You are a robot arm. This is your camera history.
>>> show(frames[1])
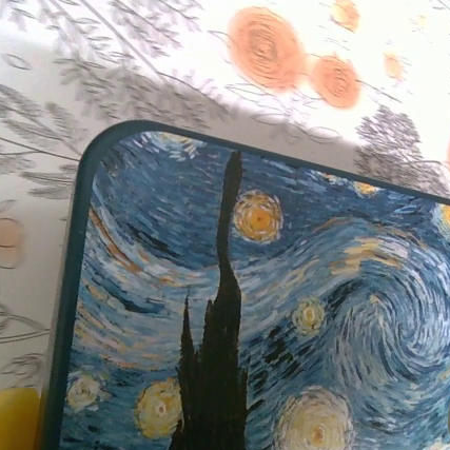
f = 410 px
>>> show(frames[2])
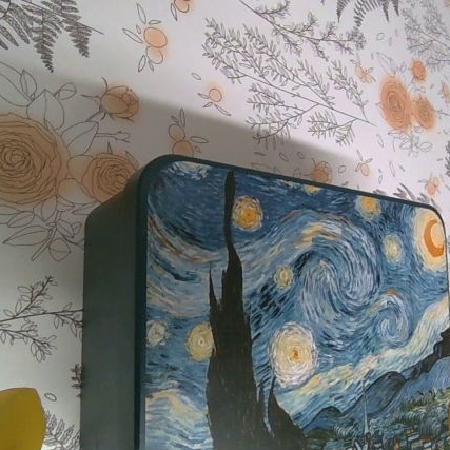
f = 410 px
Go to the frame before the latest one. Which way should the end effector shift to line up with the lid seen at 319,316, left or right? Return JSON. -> {"estimate": "right"}
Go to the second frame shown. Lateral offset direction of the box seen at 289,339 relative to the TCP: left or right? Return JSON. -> {"estimate": "right"}
